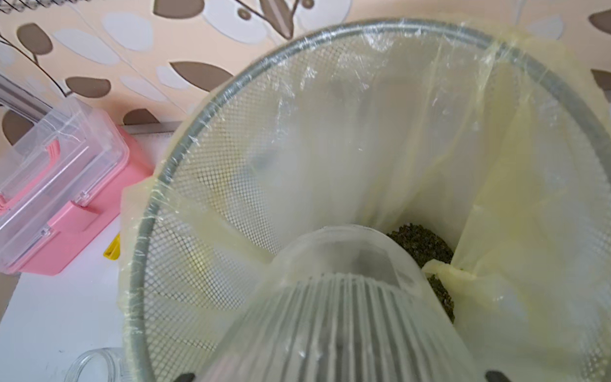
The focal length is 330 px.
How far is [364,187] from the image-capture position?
33.1cm

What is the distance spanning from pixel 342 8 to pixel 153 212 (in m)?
0.324

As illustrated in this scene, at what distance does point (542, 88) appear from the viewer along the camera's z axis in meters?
0.163

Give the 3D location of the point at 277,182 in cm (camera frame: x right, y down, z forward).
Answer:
(-2.3, -0.7, 29.6)

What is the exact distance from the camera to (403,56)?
0.723 ft

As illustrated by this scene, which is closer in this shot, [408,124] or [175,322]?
[175,322]

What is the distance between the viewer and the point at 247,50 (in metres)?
0.499

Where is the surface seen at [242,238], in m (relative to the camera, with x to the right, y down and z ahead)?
(-0.051, 0.038, 0.282)

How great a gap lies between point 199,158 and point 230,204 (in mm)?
44

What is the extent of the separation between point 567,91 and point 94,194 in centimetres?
66.1

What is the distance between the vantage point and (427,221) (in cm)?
38.5

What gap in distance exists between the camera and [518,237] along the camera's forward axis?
0.181 meters

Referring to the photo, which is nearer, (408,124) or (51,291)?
(408,124)

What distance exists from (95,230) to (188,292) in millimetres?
508

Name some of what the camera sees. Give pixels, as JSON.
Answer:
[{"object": "clear ribbed jar", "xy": [330, 367]}]

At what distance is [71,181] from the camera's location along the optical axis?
0.574 meters

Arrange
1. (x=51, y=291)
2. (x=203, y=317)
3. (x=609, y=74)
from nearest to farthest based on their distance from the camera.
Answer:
(x=203, y=317)
(x=609, y=74)
(x=51, y=291)

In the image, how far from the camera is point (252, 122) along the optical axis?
0.262 m
